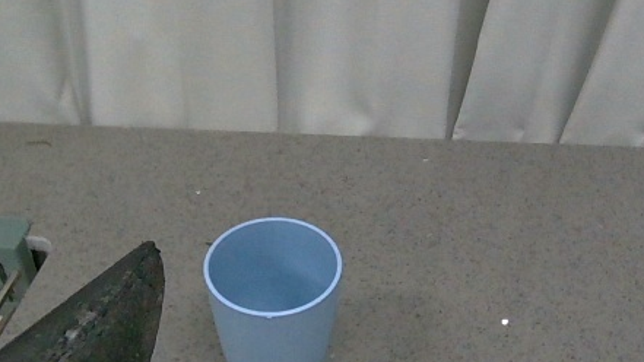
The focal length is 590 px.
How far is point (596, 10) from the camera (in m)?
0.596
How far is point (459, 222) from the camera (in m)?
0.545
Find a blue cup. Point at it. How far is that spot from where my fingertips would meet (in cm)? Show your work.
Where the fingertips would meet: at (399, 281), depth ≈ 10.2 cm
Blue cup: at (272, 272), depth ≈ 39.2 cm
Forward = object depth - fingertip depth = 39.2 - 10.2 = 29.0 cm
Right of the fingertips ≈ -6.0 cm
Down from the fingertips ≈ 5.5 cm
Straight-line distance = √(forward² + right² + down²) = √(29.0² + (-6.0)² + 5.5²) = 30.1 cm
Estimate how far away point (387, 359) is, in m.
0.414
